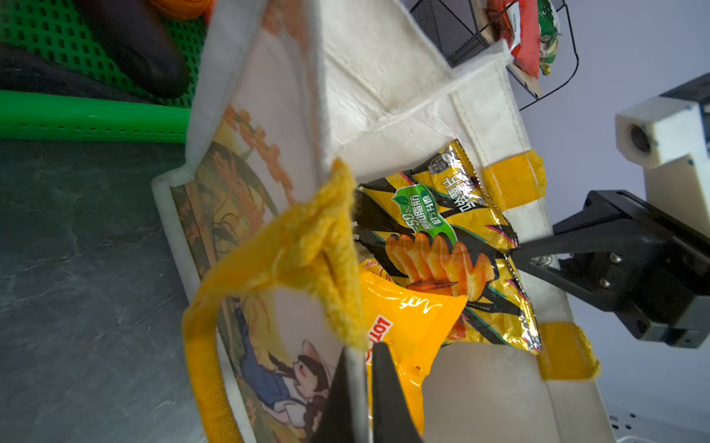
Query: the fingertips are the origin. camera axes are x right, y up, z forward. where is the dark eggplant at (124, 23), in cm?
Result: -17.8, 18.9, 9.6
